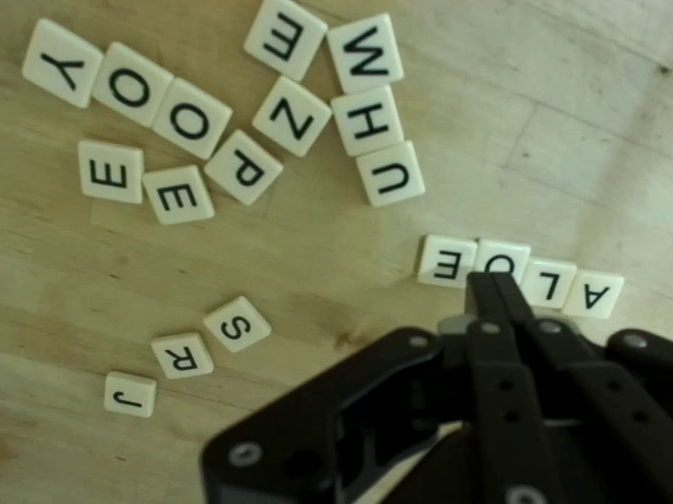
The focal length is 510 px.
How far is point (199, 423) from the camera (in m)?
0.22
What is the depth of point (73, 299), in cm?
19.2
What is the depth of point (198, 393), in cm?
21.4
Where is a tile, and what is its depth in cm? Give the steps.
Pixel: (62, 64)
Edge pixels: (48, 91), (77, 36)
Apparent span = sqrt((77 - 48)^2 + (91 - 36)^2) = 62 px
Real span: about 1.9 cm
Depth = focal length * real span / apparent span = 510 * 1.9 / 62 = 15.6 cm
